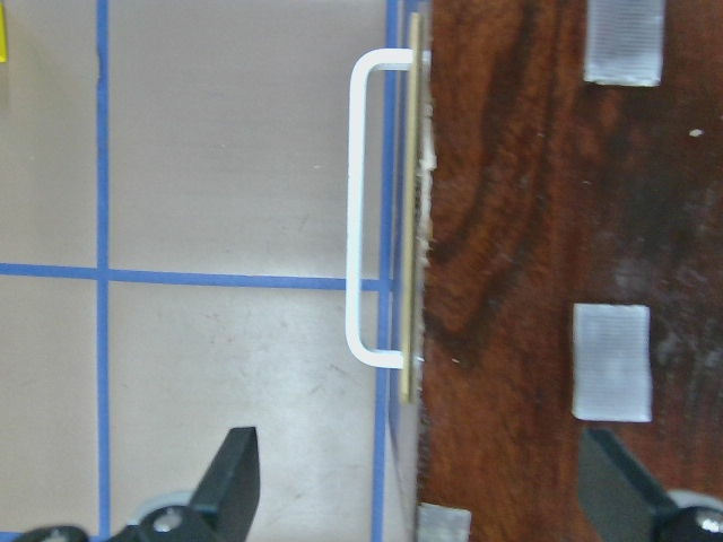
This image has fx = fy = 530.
Euclidean distance to the white bar handle from fingertips: 0.185 metres.
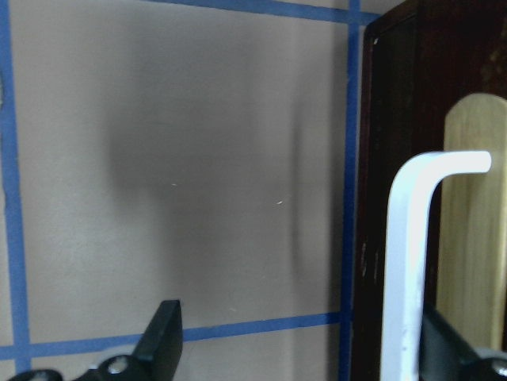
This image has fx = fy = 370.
Euclidean distance to the white bar handle from fingertips: 0.066 metres.
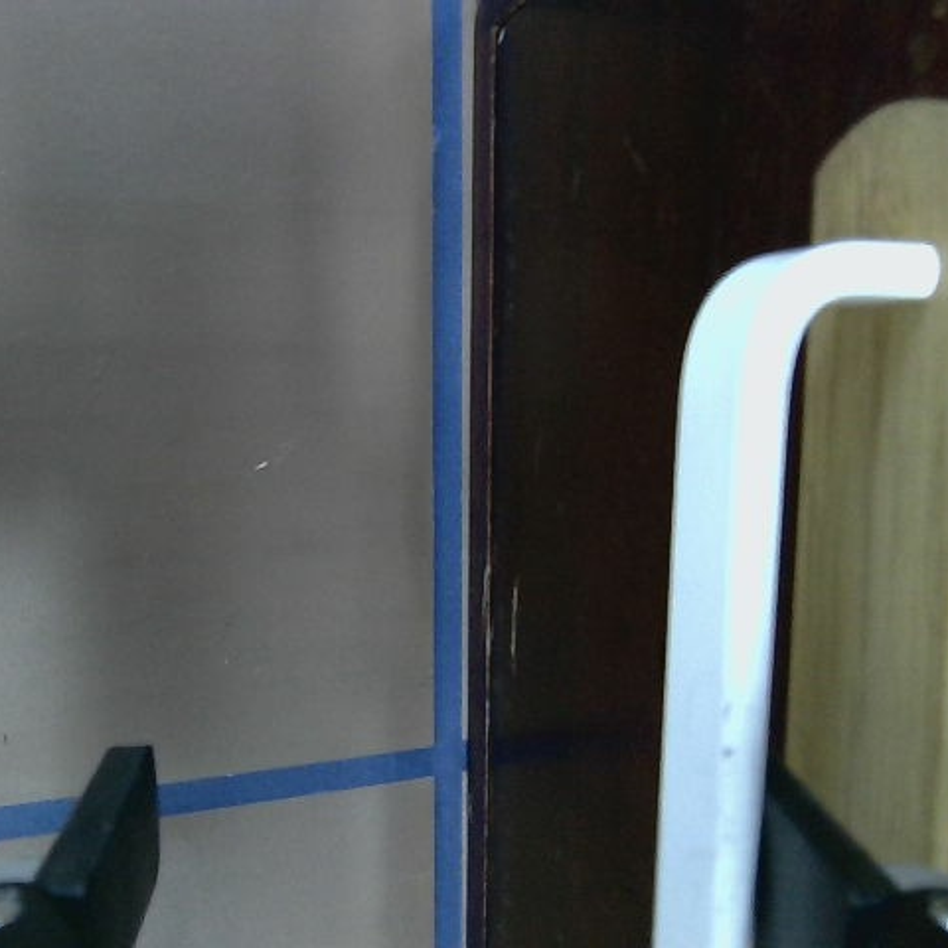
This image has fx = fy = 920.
Euclidean distance to the white bar handle from fingertips: 0.081 metres.
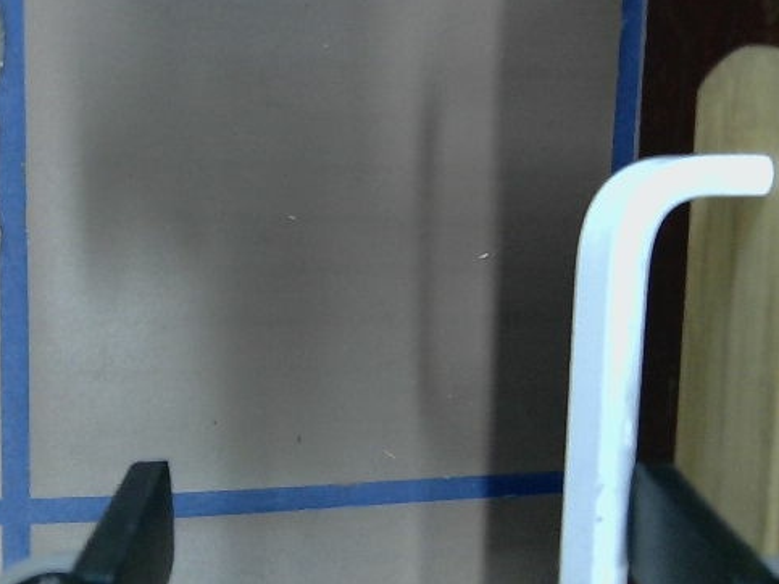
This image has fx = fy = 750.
Euclidean distance to the white bar handle from fingertips: 0.074 metres.
